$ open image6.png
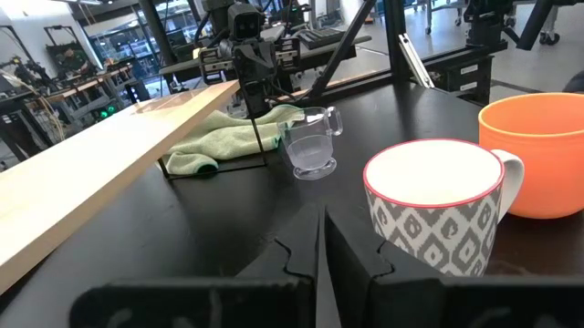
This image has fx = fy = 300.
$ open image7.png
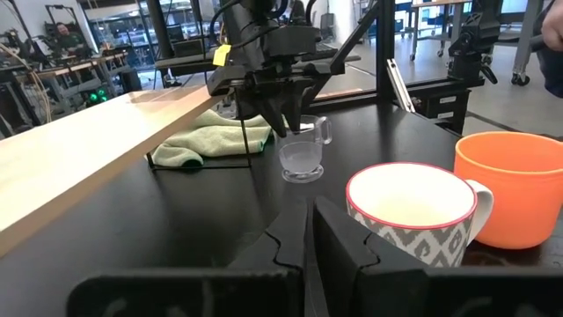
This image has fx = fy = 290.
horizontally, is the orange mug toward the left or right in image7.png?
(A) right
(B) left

(A) right

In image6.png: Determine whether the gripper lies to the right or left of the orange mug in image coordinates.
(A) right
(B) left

(B) left

